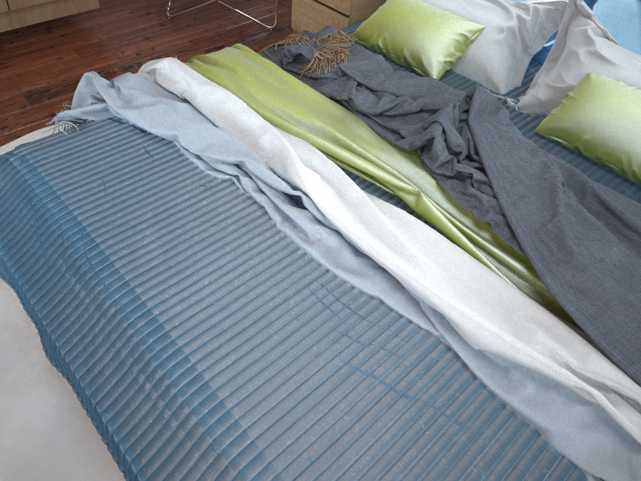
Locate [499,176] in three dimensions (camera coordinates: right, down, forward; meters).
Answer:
(0.50, -0.18, 1.58)

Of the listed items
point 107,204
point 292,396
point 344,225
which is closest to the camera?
point 292,396

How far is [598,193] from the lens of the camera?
5.03 ft

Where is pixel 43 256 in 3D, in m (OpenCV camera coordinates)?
(-0.73, 0.04, 1.54)

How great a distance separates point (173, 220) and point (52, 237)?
0.32m

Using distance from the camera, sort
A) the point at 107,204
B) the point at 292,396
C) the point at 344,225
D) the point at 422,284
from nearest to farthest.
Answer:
the point at 292,396
the point at 422,284
the point at 344,225
the point at 107,204

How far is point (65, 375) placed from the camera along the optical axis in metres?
1.51

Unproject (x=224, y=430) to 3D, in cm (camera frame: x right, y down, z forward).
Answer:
(-19, 37, 122)

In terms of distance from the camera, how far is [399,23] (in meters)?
2.20

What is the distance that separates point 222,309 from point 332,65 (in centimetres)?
107

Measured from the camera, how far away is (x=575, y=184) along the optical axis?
5.21 ft

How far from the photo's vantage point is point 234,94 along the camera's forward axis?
1886 mm

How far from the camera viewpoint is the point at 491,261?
4.95 feet

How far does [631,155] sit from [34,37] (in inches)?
110

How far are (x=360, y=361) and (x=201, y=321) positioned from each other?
1.23ft

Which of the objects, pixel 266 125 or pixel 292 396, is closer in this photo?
pixel 292 396

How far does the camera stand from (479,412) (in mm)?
1266

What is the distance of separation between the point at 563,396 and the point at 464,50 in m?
1.41

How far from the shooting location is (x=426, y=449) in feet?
3.96

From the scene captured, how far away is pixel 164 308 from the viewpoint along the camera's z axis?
139 centimetres

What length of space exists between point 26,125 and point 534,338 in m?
2.09

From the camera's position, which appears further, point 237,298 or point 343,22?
point 343,22

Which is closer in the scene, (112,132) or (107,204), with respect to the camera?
(107,204)
